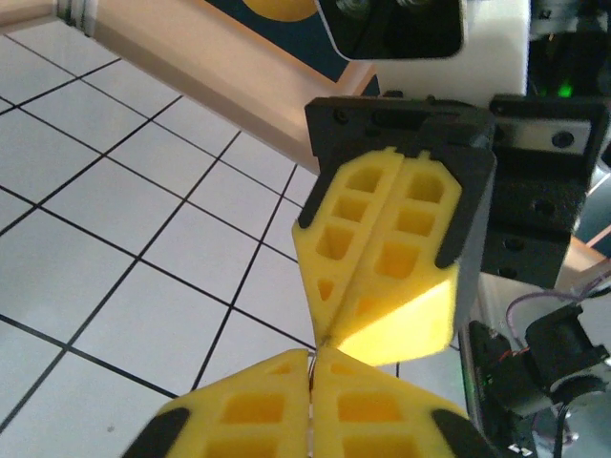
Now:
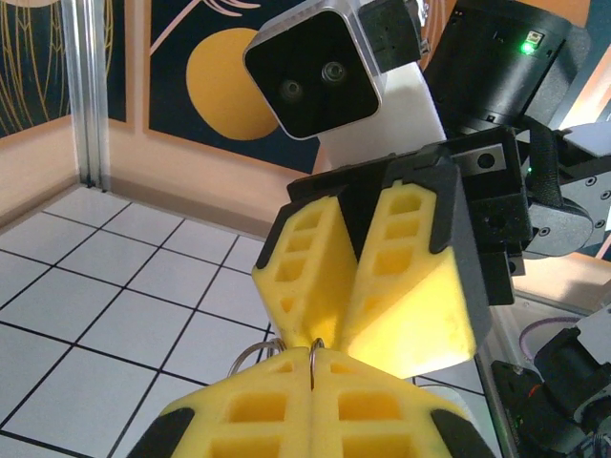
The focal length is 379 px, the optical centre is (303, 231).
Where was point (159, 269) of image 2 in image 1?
[148, 144]
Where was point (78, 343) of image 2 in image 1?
[43, 205]
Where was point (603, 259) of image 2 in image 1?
[593, 247]
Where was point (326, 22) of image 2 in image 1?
moved
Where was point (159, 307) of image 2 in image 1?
[144, 187]
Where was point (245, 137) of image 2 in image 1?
[273, 16]
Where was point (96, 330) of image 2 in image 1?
[66, 197]
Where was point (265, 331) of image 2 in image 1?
[259, 241]
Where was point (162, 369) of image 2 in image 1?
[142, 257]
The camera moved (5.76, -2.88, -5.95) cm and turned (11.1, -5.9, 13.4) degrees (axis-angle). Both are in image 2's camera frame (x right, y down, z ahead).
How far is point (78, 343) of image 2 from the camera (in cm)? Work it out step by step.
Match in image 1: (43, 205)
Lens distortion: small
Corrected for the turn = (43, 205) rotated by (-11.1, 5.9, -13.4) degrees = (101, 332)
Parallax in x = 101 − 78 = 23 px
Pixels from centre = 101 − 303 = -202 px
Depth = (focal length × move right − pixels from centre × move ahead) / parallax = (379 × 5.76 − (-202) × (-5.95)) / 23 = (2183.04 − 1201.9) / 23 = 981.14 / 23 = 42.7 cm
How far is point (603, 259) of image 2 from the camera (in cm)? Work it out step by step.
Match in image 1: (593, 247)
Lens distortion: small
Corrected for the turn = (593, 247) rotated by (-11.1, 5.9, -13.4) degrees = (668, 246)
Parallax in x = 668 − 603 = 65 px
Pixels from centre = 668 − 303 = 365 px
Depth = (focal length × move right − pixels from centre × move ahead) / parallax = (379 × 5.76 − 365 × (-5.95)) / 65 = (2183.04 − (-2171.75)) / 65 = 4354.79 / 65 = 67.0 cm
